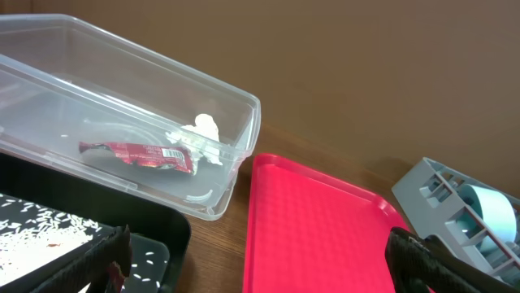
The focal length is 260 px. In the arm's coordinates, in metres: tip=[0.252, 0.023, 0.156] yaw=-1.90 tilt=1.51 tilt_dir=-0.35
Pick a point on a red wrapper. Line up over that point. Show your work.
Red wrapper: pixel (132, 153)
Going straight down, the gripper lands: below the picture
Offset right in the picture: about -0.103 m
Offset up in the picture: about 0.197 m
Picture right, in the arm's axes = (cos(yaw), sin(yaw)) = (cos(-1.90), sin(-1.90)) = (-0.323, -0.946)
Picture up, in the arm's axes = (-sin(yaw), cos(yaw)) = (0.946, -0.323)
Move = offset right * picture right + offset up * picture up = -0.103 * (-0.323, -0.946) + 0.197 * (0.946, -0.323) = (0.220, 0.034) m
Target = tip + move = (0.252, 0.023) + (0.220, 0.034) = (0.472, 0.057) m
Distance to move = sqrt(0.220^2 + 0.034^2) = 0.223 m
Already lined up (within 0.02 m)? 0.223 >= 0.02, so no
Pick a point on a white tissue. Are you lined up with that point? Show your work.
White tissue: pixel (210, 150)
Going straight down, the gripper lands: below the picture
Offset right in the picture: about -0.022 m
Offset up in the picture: about 0.168 m
Picture right, in the arm's axes = (cos(yaw), sin(yaw)) = (cos(-1.90), sin(-1.90)) = (-0.323, -0.946)
Picture up, in the arm's axes = (-sin(yaw), cos(yaw)) = (0.946, -0.323)
Move = offset right * picture right + offset up * picture up = -0.022 * (-0.323, -0.946) + 0.168 * (0.946, -0.323) = (0.166, -0.033) m
Target = tip + move = (0.252, 0.023) + (0.166, -0.033) = (0.418, -0.010) m
Distance to move = sqrt(0.166^2 + (-0.033)^2) = 0.169 m
Lined up (within 0.02 m)? 0.169 >= 0.02, so no
